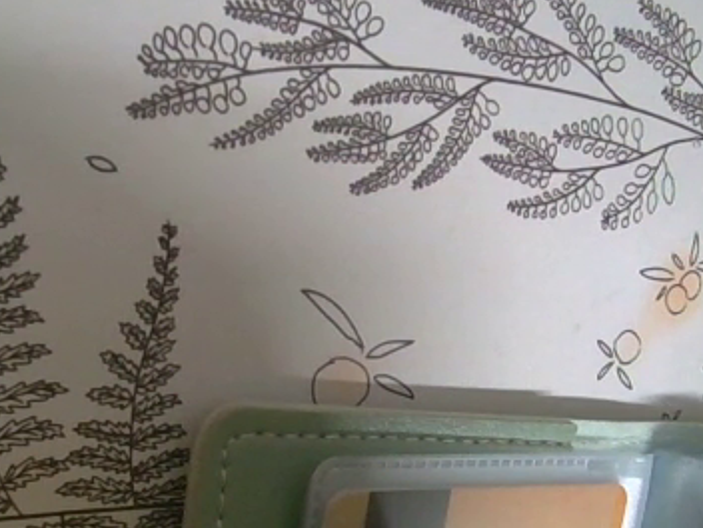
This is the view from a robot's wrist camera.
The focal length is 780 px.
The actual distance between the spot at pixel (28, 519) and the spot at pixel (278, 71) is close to 0.059 meters.
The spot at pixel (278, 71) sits 0.094 meters from the camera.
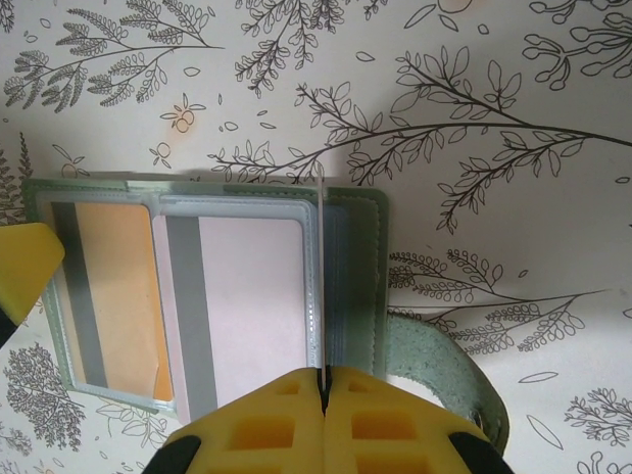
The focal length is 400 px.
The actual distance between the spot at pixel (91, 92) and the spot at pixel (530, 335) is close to 0.179 meters.
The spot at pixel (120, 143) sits 0.156 meters from the camera.
